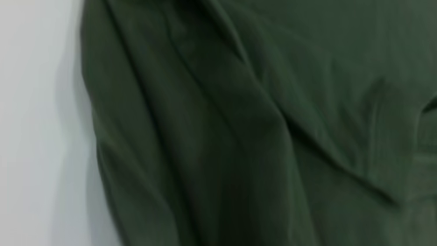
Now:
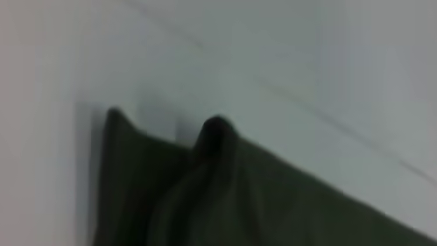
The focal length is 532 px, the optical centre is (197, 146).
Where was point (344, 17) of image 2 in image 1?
out of view
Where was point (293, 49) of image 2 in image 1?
out of view
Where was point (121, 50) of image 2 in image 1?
out of view
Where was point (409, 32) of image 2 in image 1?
out of view
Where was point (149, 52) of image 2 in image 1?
out of view
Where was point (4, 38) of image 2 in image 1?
out of view
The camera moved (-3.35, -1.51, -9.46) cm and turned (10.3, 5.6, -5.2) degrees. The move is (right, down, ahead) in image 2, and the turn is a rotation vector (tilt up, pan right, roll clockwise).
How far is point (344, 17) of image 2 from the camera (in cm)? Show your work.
Same point in image 1: out of view, so can't triangulate
Depth by eye: about 59.8 cm
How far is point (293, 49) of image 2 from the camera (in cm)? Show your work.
Same point in image 1: out of view, so can't triangulate
Depth by eye: about 48.9 cm
